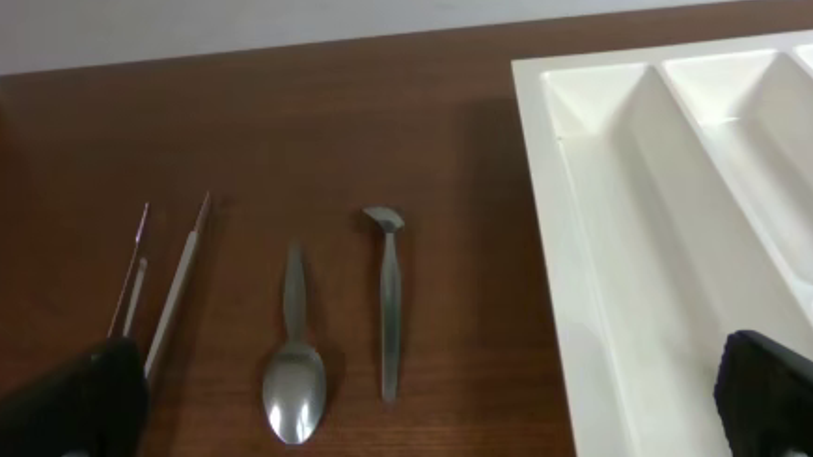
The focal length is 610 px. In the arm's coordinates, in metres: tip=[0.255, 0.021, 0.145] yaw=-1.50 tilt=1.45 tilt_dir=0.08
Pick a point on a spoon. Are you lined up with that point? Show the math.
Spoon: pixel (291, 392)
Spot straight below the gripper: below the picture
Offset right in the picture ≈ -0.079 m
Offset up in the picture ≈ 0.099 m
Picture right, in the arm's axes = (cos(yaw), sin(yaw)) = (cos(-1.50), sin(-1.50)) = (0.071, -0.997)
Picture up, in the arm's axes = (-sin(yaw), cos(yaw)) = (0.997, 0.071)
Move = offset right × picture right + offset up × picture up = -0.079 × (0.071, -0.997) + 0.099 × (0.997, 0.071) = (0.093, 0.086) m
Target = tip + move = (0.255, 0.021) + (0.093, 0.086) = (0.348, 0.107) m
Distance to move = √(0.093² + 0.086²) = 0.127 m
Lined up (within 0.02 m)? 0.127 ≥ 0.02, so no
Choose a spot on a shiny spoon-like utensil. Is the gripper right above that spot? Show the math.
Shiny spoon-like utensil: pixel (386, 217)
Spot straight below the gripper: below the picture
Offset right in the picture ≈ -0.049 m
Offset up in the picture ≈ 0.227 m
Picture right, in the arm's axes = (cos(yaw), sin(yaw)) = (cos(-1.50), sin(-1.50)) = (0.071, -0.997)
Picture up, in the arm's axes = (-sin(yaw), cos(yaw)) = (0.997, 0.071)
Move = offset right × picture right + offset up × picture up = -0.049 × (0.071, -0.997) + 0.227 × (0.997, 0.071) = (0.223, 0.065) m
Target = tip + move = (0.255, 0.021) + (0.223, 0.065) = (0.478, 0.086) m
Distance to move = √(0.223² + 0.065²) = 0.232 m
Lined up (within 0.02 m)? 0.232 ≥ 0.02, so no
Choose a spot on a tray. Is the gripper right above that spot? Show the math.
Tray: pixel (780, 176)
Spot straight below the gripper: below the picture
Offset right in the picture ≈ 0.192 m
Offset up in the picture ≈ 0.238 m
Picture right, in the arm's axes = (cos(yaw), sin(yaw)) = (cos(-1.50), sin(-1.50)) = (0.071, -0.997)
Picture up, in the arm's axes = (-sin(yaw), cos(yaw)) = (0.997, 0.071)
Move = offset right × picture right + offset up × picture up = 0.192 × (0.071, -0.997) + 0.238 × (0.997, 0.071) = (0.251, -0.175) m
Target = tip + move = (0.255, 0.021) + (0.251, -0.175) = (0.506, -0.154) m
Distance to move = √(0.251² + (-0.175)²) = 0.306 m
Lined up (within 0.02 m)? 0.306 ≥ 0.02, so no
